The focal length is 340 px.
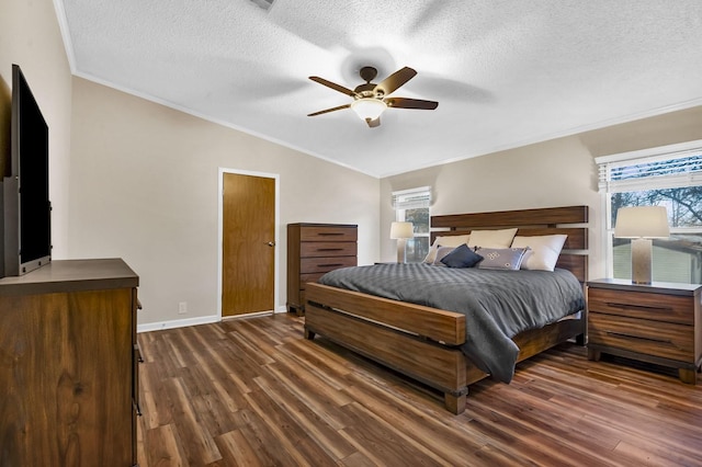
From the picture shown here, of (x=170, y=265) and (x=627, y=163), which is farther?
(x=170, y=265)

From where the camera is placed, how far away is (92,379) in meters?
1.08

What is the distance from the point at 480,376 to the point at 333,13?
2554 millimetres

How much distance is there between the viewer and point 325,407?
6.78 ft

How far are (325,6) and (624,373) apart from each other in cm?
340

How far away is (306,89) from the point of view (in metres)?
3.28

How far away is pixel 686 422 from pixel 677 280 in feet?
5.24

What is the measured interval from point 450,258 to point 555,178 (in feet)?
4.76

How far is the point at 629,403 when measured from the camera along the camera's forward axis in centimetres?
209

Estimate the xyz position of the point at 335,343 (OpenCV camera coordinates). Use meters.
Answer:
(-0.16, 1.08, 3.31)

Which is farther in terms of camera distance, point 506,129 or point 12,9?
point 506,129

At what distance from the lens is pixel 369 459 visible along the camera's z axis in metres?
1.58

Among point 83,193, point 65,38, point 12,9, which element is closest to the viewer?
point 12,9

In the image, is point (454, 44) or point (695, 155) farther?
point (695, 155)

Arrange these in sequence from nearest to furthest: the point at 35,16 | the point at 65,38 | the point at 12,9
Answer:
1. the point at 12,9
2. the point at 35,16
3. the point at 65,38

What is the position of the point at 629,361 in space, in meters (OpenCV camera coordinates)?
(2.30, 1.06, 2.79)

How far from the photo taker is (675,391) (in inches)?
88.6

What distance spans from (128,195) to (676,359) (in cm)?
511

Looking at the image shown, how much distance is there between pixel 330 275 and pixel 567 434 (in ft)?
7.26

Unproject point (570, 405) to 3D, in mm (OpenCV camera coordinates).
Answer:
(1357, 1059, 2086)

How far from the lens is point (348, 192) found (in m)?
5.57

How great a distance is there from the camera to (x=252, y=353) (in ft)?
9.98

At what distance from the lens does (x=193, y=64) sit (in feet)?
9.91
